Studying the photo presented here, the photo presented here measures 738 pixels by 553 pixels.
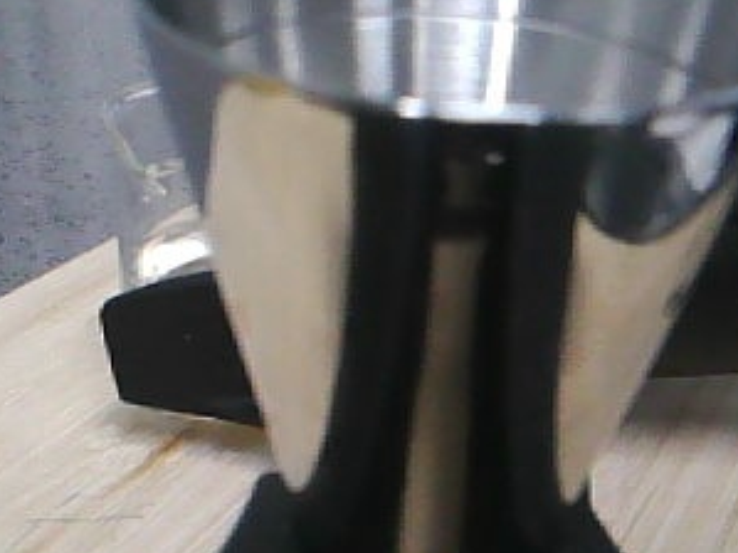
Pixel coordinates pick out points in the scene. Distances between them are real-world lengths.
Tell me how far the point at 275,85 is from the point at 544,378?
25 millimetres

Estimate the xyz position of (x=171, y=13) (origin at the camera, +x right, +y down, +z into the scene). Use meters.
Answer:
(-0.014, -0.018, 0.084)

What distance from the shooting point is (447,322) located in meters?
0.072

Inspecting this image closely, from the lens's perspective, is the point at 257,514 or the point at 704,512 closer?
the point at 257,514

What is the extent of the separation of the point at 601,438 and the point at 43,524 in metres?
0.163

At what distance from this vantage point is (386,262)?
0.228 feet

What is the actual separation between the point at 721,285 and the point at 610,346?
0.148 meters

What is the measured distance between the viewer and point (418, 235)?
6.7 centimetres

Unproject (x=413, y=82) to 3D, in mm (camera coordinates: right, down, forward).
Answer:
(4, -16, 100)

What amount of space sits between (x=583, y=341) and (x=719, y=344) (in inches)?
6.21

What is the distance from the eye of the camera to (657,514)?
231mm

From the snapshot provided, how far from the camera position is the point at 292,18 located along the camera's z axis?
0.320ft

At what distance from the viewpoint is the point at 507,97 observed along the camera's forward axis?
0.102 metres

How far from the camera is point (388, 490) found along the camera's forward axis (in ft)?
0.270

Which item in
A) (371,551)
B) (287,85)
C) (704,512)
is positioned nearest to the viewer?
(287,85)

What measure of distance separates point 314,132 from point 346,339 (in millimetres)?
15

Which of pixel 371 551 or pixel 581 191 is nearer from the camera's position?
pixel 581 191

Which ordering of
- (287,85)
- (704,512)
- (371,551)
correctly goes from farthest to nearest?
(704,512)
(371,551)
(287,85)

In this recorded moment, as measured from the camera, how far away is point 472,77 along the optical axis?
102 millimetres

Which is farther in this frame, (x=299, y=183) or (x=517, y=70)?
(x=517, y=70)

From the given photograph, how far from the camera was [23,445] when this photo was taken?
0.247 metres

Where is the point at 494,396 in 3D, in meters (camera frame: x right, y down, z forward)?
(0.008, 0.007, 0.076)
